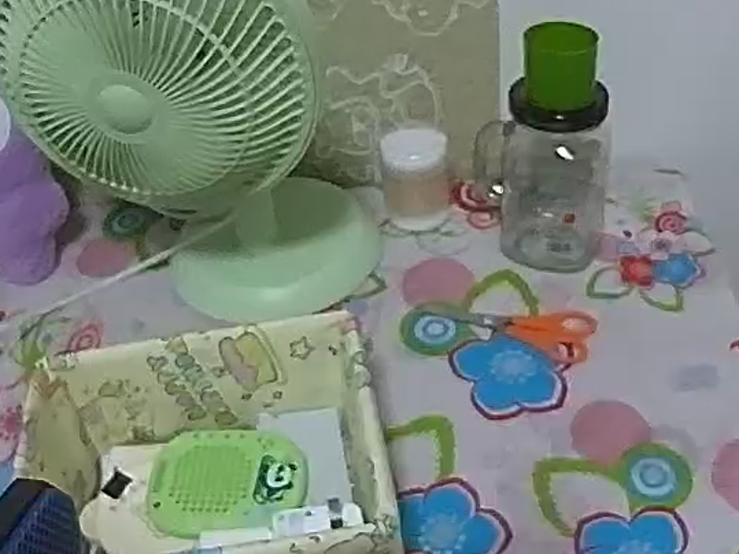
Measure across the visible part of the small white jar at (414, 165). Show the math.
Physical span ≈ 8.4 cm
Edge pixels: (411, 126), (419, 227)
Apparent span = sqrt((419 - 411)^2 + (227 - 126)^2) = 101 px
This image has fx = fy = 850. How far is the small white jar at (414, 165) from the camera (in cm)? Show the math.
Distance = focal length * physical span / apparent span = 850 * 8.4 / 101 = 70.7 cm
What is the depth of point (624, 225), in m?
0.695
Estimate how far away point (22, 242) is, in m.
0.653
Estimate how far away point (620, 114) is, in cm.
73.8
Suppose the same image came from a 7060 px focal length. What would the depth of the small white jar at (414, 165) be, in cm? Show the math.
Distance = focal length * physical span / apparent span = 7060 * 8.4 / 101 = 587.2 cm
